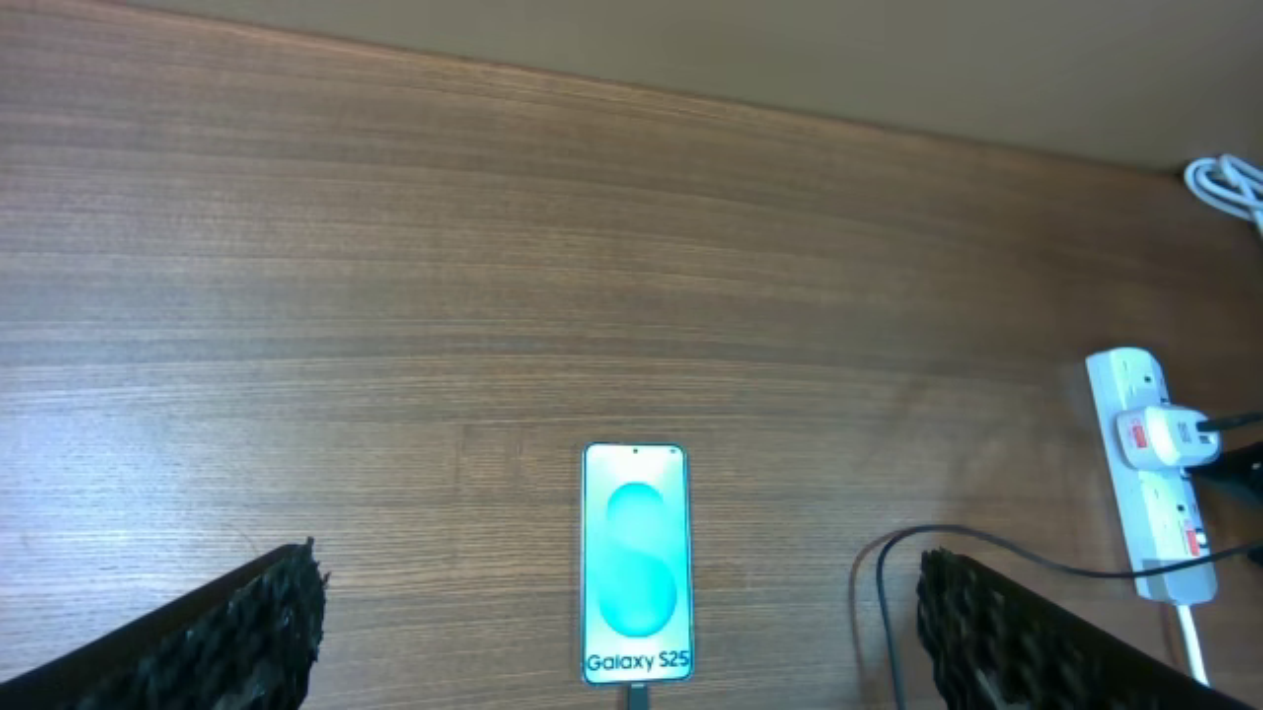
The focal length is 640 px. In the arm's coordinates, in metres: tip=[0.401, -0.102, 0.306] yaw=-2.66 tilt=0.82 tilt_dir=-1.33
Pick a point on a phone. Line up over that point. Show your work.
Phone: pixel (638, 541)
Spot straight below the gripper: (500, 576)
Offset right in the picture ≈ 0.086 m
Offset up in the picture ≈ 0.022 m
Picture right, in the arm's axes = (cos(yaw), sin(yaw)) = (cos(-2.66), sin(-2.66)) = (-0.886, -0.463)
Picture up, in the arm's axes = (-sin(yaw), cos(yaw)) = (0.463, -0.886)
Move = offset right * picture right + offset up * picture up = 0.086 * (-0.886, -0.463) + 0.022 * (0.463, -0.886) = (-0.066, -0.059) m
Target = tip + move = (0.401, -0.102) + (-0.066, -0.059) = (0.335, -0.161) m
Distance to move = sqrt((-0.066)^2 + (-0.059)^2) = 0.089 m
Lined up before the move (within 0.02 m)? 0.089 >= 0.02, so no
